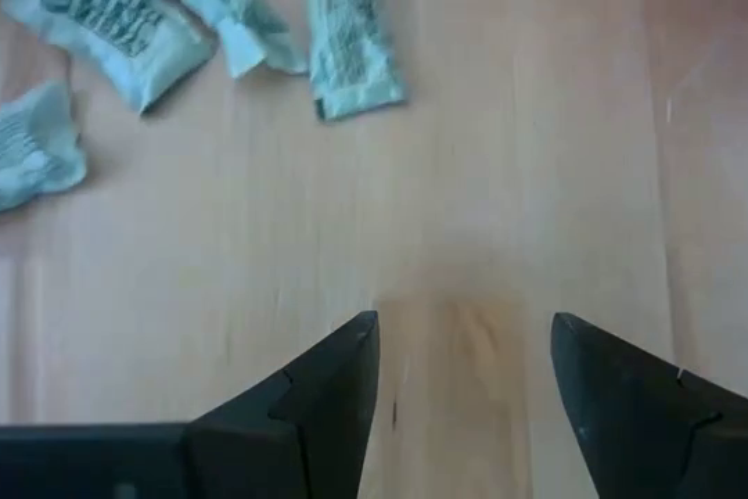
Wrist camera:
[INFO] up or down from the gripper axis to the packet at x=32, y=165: up
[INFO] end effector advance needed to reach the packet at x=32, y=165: 3 centimetres
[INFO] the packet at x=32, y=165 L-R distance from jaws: left by 12 centimetres
